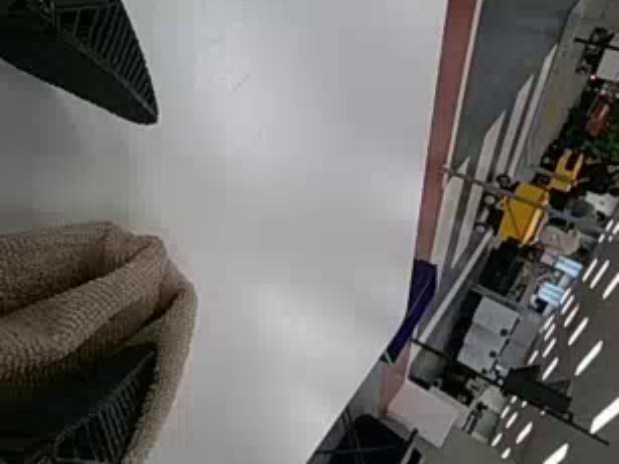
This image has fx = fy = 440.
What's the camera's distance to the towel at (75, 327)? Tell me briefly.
The estimated depth of the towel at (75, 327) from the camera is 0.16m.
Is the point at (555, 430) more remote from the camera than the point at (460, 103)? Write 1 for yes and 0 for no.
1
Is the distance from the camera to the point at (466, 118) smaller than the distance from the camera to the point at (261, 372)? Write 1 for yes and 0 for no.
0
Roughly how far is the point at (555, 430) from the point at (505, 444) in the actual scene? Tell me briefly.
The distance of the point at (555, 430) from the point at (505, 444) is about 1.08m.
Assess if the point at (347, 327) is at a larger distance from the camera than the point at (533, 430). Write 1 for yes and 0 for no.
0
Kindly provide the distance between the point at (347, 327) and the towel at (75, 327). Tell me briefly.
The segment joining the point at (347, 327) and the towel at (75, 327) has a length of 0.44m.
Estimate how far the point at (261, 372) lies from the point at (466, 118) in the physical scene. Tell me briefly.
A straight line from the point at (466, 118) to the point at (261, 372) would be 3.41m long.
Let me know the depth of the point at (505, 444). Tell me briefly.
Seen from the camera, the point at (505, 444) lies at a depth of 6.52m.
